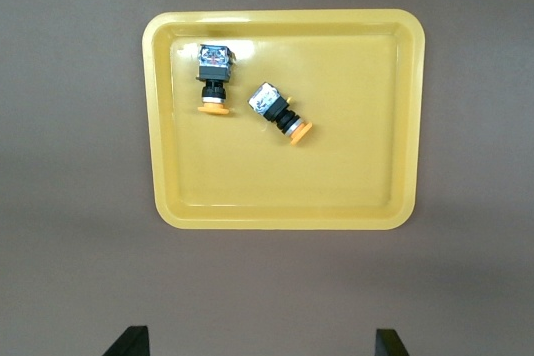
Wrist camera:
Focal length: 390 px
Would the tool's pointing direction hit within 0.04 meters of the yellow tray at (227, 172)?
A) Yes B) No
B)
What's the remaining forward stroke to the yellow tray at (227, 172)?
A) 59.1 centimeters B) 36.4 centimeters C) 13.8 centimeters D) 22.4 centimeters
B)
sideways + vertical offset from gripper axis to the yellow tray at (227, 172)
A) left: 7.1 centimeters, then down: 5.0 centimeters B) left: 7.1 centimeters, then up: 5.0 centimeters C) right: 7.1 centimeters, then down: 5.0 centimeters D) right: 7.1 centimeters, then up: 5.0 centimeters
B)
